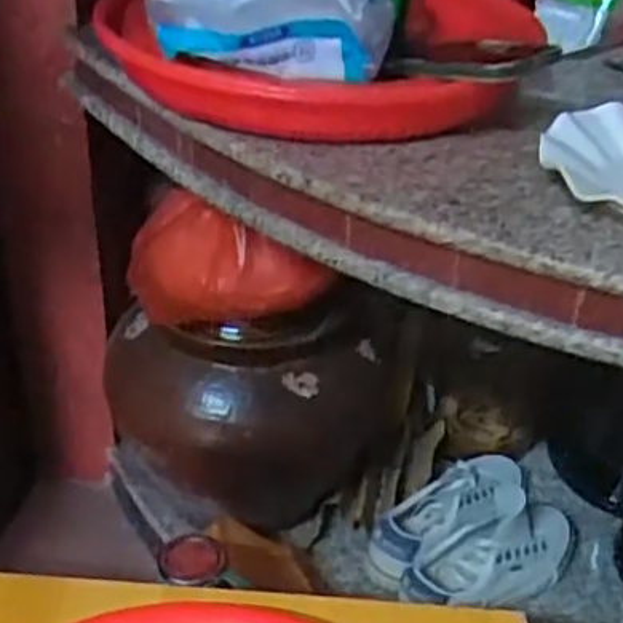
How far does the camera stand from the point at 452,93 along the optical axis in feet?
2.055

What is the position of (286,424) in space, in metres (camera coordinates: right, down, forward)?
(-0.024, 0.109, 0.880)

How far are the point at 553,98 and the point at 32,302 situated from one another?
22.80 inches

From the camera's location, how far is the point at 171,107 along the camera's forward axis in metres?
0.668

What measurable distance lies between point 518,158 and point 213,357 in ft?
1.166

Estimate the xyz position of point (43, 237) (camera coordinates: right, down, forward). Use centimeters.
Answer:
(-27.5, -7.6, 94.3)

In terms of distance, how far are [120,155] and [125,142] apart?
25 mm

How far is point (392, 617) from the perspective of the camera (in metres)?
0.422

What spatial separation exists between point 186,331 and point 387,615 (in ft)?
1.581

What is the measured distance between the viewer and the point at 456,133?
0.655 meters

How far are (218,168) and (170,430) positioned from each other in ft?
1.081

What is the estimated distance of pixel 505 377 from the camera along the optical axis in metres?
1.085

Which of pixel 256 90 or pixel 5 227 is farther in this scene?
pixel 5 227

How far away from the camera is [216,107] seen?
631mm

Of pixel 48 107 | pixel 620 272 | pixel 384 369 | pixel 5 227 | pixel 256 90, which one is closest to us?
pixel 620 272

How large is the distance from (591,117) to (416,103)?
0.144 metres

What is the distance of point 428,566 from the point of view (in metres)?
0.938

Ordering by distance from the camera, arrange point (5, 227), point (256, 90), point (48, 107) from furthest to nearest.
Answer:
point (5, 227)
point (48, 107)
point (256, 90)

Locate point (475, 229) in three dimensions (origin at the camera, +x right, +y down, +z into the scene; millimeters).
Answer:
(100, -50, 562)

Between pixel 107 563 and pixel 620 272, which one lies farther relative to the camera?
pixel 107 563

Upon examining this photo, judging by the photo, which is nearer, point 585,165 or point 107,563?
point 585,165

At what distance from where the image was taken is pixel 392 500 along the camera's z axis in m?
1.013

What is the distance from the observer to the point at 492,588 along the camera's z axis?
912mm
